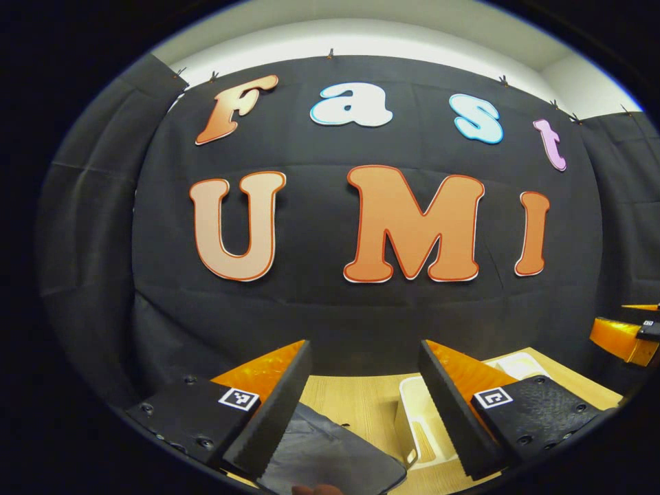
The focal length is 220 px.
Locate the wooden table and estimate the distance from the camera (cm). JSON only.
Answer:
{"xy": [363, 401], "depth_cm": 47.4}

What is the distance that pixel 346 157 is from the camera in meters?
0.464

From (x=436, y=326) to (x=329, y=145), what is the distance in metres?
0.606

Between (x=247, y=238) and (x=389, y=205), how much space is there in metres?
0.353

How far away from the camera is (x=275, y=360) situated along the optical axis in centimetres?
11.0

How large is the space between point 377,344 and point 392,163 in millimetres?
546

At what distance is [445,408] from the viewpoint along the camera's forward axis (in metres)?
0.063

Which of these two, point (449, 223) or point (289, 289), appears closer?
point (449, 223)

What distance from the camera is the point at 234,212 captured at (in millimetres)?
517

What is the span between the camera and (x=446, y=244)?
466 millimetres

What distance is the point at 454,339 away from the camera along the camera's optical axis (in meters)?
0.524

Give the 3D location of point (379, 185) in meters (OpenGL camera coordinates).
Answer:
(0.108, 0.159, -0.464)

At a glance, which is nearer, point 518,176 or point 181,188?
point 518,176

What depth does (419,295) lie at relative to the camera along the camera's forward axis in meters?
0.517

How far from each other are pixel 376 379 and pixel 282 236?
0.576 meters

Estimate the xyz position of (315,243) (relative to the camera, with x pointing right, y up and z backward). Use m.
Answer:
(-0.035, 0.012, -0.516)

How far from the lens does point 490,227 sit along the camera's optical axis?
43.2cm

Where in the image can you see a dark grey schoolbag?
(335,449)
